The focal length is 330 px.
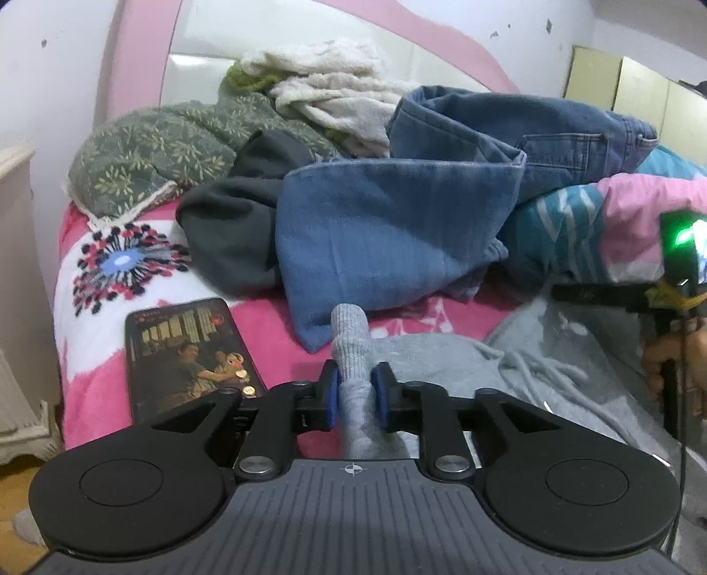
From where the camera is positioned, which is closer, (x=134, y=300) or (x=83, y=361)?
(x=83, y=361)

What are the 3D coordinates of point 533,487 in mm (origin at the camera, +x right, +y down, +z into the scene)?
(34, 38, 48)

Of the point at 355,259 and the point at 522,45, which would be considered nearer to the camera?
the point at 355,259

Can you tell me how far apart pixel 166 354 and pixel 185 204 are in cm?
15.3

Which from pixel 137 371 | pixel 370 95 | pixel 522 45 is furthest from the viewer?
pixel 522 45

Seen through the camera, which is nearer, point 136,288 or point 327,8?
point 136,288

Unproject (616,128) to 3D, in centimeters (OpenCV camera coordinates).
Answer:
(26.2, -16.3, 22.3)

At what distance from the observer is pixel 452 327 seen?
0.924 ft

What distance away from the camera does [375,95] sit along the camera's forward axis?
0.469 meters

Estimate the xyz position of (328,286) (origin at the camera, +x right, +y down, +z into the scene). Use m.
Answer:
(-0.017, -0.003, 0.222)

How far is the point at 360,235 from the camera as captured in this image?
23.1 centimetres

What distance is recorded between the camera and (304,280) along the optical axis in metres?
0.223

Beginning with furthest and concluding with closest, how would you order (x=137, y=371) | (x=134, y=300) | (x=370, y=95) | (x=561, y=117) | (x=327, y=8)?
1. (x=327, y=8)
2. (x=370, y=95)
3. (x=561, y=117)
4. (x=134, y=300)
5. (x=137, y=371)

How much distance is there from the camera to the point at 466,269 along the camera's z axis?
24.9 cm

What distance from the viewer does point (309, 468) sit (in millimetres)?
60

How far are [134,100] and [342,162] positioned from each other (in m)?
0.510

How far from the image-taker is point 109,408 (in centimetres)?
13.5

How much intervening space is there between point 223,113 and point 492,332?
48.5 centimetres

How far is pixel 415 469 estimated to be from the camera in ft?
0.197

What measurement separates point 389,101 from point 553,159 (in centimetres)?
31.3

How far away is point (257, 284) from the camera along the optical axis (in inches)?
9.18

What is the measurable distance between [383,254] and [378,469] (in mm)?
183

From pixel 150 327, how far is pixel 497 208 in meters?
0.251
